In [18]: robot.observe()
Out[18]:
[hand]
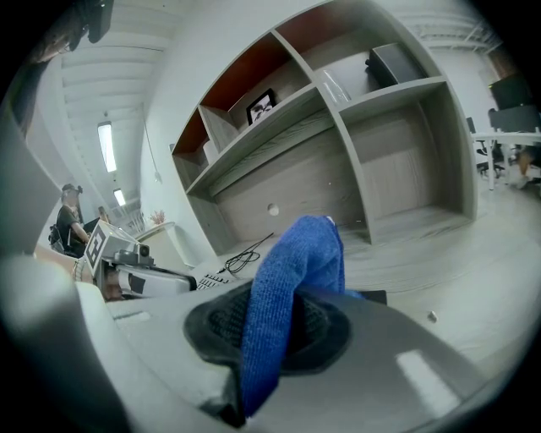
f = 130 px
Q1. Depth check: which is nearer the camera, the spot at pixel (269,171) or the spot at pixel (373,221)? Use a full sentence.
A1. Of the spot at pixel (269,171) and the spot at pixel (373,221), the lower depth value goes to the spot at pixel (373,221).

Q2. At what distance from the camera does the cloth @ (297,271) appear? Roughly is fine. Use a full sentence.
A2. The camera is separated from the cloth @ (297,271) by 8 centimetres.

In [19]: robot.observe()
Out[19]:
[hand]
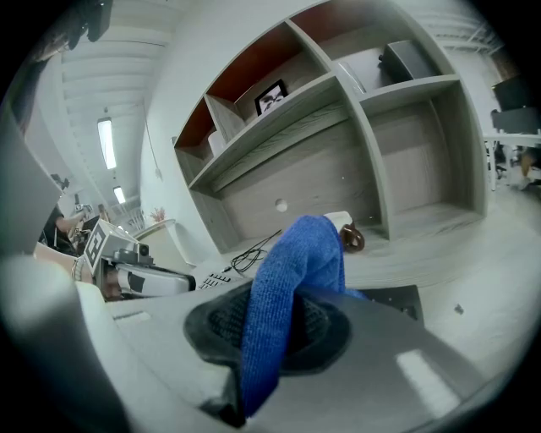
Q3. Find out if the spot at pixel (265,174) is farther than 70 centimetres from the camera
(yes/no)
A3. no

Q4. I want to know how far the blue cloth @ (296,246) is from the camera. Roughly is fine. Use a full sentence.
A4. The depth at the blue cloth @ (296,246) is 9 centimetres.

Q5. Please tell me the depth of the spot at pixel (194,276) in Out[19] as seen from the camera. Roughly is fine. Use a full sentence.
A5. The z-distance from the camera to the spot at pixel (194,276) in Out[19] is 43 centimetres.

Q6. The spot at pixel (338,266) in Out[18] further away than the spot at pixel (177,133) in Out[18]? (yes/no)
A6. no

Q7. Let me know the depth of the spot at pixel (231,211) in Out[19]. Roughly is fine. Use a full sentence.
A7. The spot at pixel (231,211) in Out[19] lies at roughly 62 centimetres from the camera.

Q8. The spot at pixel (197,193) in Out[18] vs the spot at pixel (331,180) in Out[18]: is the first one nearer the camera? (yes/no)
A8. no

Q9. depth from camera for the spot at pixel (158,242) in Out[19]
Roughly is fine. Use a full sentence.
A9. The estimated depth of the spot at pixel (158,242) in Out[19] from the camera is 87 centimetres.

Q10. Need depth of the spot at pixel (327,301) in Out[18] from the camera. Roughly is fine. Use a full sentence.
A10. The z-distance from the camera to the spot at pixel (327,301) in Out[18] is 6 centimetres.

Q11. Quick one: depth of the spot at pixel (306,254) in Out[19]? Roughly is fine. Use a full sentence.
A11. Along the camera's viewing axis, the spot at pixel (306,254) in Out[19] is 9 centimetres out.

